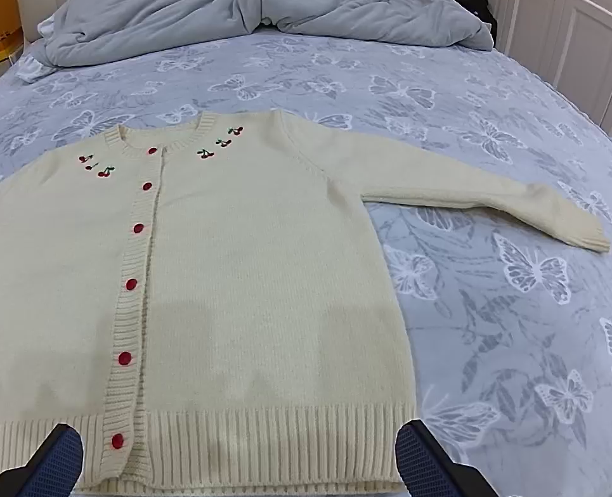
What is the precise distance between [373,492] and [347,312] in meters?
0.161

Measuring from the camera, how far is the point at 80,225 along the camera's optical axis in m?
0.428

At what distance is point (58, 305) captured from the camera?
13.49 inches

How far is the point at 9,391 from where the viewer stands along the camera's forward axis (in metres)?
0.272

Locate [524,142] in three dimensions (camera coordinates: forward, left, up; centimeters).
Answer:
(65.3, -42.1, 21.7)

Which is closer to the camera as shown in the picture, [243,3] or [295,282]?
[295,282]

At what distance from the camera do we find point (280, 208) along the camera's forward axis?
450mm

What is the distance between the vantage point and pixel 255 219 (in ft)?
1.426

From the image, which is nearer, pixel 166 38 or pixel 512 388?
pixel 512 388

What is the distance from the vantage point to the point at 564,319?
37.5cm

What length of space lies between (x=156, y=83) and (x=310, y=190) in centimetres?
50.5

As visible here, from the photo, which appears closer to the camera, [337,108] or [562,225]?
[562,225]

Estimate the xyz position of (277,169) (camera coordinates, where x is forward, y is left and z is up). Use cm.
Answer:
(50.6, 3.5, 10.3)

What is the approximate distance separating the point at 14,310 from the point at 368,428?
0.378m

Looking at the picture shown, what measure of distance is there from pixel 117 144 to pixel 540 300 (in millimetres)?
623

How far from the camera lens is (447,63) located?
93.9 cm

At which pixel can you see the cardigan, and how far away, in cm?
(238, 300), 35.3 cm

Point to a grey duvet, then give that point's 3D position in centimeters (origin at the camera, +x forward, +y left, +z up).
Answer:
(257, 2), at (93.6, 9.9, 69.5)

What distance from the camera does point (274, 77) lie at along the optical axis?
0.755 meters
